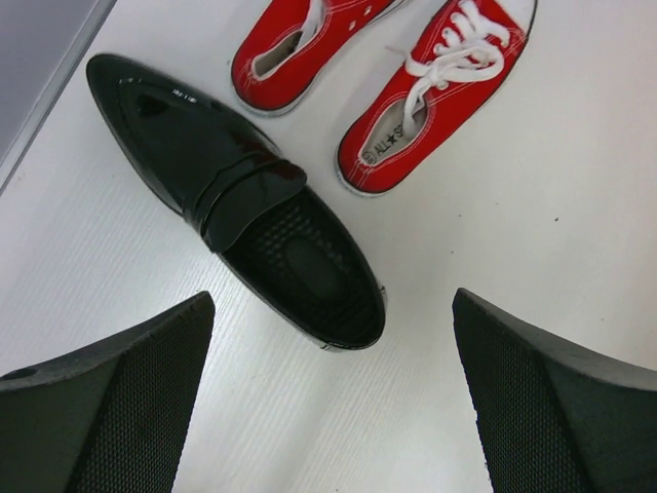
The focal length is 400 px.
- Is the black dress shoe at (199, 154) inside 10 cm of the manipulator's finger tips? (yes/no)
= no
